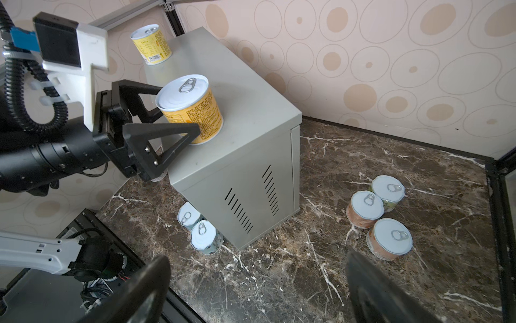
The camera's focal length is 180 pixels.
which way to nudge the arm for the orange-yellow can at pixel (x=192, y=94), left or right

left

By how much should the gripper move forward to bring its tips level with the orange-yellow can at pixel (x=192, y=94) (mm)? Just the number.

184

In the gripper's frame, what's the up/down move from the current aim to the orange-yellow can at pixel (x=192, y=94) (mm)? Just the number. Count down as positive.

-52

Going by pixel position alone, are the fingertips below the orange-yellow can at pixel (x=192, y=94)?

yes

